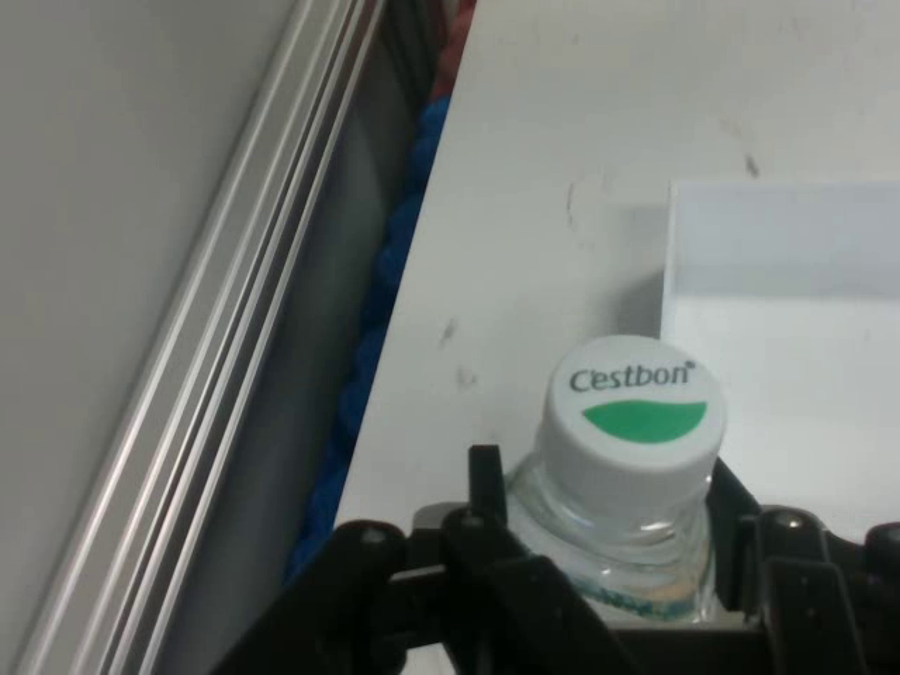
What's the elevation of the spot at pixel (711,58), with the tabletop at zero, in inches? 0.0 inches
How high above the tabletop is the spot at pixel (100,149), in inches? 3.1 inches
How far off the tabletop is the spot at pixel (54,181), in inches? 3.8 inches
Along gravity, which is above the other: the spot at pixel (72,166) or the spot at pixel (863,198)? the spot at pixel (72,166)
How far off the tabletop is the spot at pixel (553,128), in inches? 0.0 inches
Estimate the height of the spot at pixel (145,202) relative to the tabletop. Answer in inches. 0.8 inches
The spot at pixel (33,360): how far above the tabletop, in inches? 1.7 inches
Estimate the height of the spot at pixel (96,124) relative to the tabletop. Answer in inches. 3.6 inches
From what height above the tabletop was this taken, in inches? 17.3 inches
